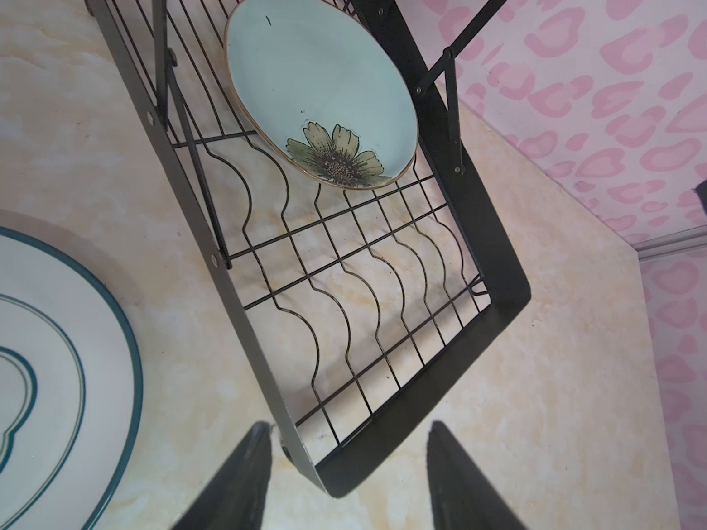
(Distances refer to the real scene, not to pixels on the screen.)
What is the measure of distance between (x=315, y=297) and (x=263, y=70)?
0.634 ft

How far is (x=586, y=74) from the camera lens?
45.1cm

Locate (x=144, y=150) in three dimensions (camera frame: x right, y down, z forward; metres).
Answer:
(-0.166, -0.085, 0.237)

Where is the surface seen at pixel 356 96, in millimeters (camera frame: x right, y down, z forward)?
(2, -164, 317)

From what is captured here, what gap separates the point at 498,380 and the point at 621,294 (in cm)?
42.9

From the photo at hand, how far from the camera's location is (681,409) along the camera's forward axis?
59.8cm

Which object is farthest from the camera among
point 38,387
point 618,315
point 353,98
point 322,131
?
point 618,315

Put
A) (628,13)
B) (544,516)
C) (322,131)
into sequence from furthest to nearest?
1. (628,13)
2. (544,516)
3. (322,131)

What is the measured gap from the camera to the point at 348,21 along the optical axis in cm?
31.5

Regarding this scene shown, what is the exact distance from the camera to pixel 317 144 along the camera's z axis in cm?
27.7

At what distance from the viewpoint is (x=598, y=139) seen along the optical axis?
0.53 meters

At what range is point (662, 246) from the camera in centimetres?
68.2

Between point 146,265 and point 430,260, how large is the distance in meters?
0.27

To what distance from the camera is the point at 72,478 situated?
16.9 cm

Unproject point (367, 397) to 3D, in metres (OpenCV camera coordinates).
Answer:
(0.012, 0.113, 0.278)

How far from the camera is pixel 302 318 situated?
258 millimetres

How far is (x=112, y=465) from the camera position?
0.565 feet

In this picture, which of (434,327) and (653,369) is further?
(653,369)

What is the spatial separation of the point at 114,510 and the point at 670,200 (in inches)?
35.76

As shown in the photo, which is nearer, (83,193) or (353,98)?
(83,193)

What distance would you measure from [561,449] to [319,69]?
52.0 centimetres

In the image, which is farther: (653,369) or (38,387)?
(653,369)

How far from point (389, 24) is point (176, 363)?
1.261 ft
